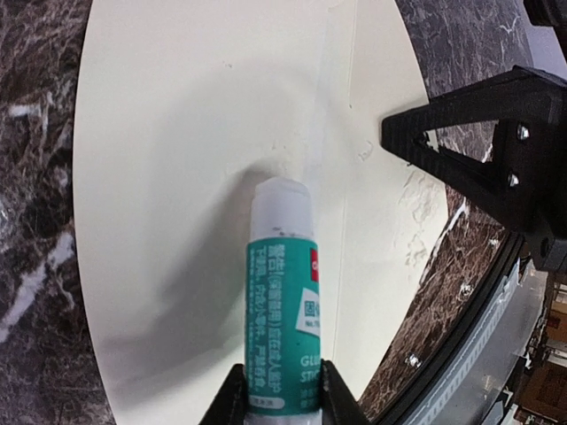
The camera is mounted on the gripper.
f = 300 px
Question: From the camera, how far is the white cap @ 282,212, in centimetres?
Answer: 9 centimetres.

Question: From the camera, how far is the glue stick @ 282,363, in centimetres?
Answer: 7 centimetres.

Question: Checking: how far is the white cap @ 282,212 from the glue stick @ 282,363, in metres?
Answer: 0.04 metres.

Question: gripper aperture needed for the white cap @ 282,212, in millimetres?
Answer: 19 millimetres.

